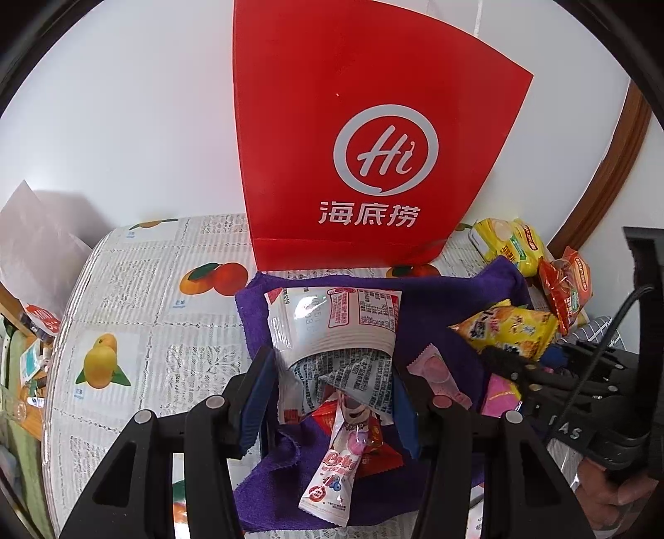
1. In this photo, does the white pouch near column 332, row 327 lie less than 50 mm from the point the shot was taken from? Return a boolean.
false
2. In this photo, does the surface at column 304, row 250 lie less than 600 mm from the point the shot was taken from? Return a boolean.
true
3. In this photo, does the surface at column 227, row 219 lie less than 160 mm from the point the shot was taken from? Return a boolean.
false
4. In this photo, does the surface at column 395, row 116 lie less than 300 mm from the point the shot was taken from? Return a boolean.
true
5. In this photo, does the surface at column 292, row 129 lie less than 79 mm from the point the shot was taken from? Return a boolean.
false
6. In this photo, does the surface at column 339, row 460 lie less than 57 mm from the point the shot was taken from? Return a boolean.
false
